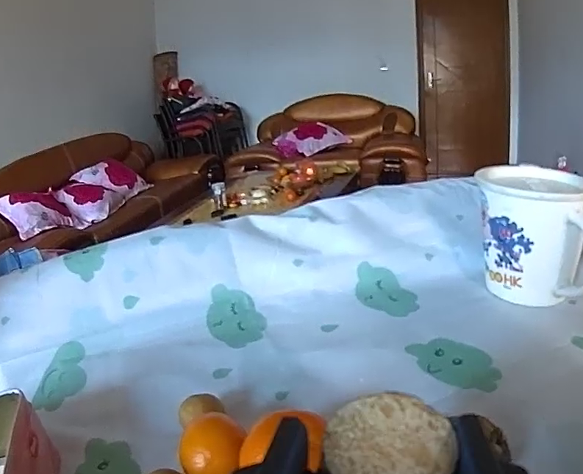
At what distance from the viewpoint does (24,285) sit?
34.4cm

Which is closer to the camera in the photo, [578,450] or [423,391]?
[578,450]

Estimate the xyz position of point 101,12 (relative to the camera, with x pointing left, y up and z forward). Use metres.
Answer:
(1.780, 2.063, 3.452)

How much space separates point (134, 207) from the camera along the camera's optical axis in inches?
105.02

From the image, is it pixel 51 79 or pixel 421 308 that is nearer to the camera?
pixel 421 308

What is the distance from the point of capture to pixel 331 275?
0.369m

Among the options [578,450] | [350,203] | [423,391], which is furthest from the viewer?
[350,203]

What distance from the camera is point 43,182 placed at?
256.4 centimetres

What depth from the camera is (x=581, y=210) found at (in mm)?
274

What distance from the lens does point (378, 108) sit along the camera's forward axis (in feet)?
12.290

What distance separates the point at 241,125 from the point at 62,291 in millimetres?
4117

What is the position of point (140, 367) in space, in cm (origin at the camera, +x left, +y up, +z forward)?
(11.1, -8.7, 29.8)

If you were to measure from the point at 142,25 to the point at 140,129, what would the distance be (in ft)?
3.746

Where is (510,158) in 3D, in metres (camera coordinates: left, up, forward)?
(-2.102, 0.840, 4.013)

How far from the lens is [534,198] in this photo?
10.94 inches

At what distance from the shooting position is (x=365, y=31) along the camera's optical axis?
12.879 feet

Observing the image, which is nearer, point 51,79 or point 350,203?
point 350,203

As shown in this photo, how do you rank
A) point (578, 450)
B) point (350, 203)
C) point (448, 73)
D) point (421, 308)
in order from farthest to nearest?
point (448, 73) → point (350, 203) → point (421, 308) → point (578, 450)

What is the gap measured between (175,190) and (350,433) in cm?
302.4

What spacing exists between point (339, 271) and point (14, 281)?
0.292 metres

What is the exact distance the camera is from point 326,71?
4105 mm

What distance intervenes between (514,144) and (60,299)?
4.408m

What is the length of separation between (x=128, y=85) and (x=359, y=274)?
13.655 ft
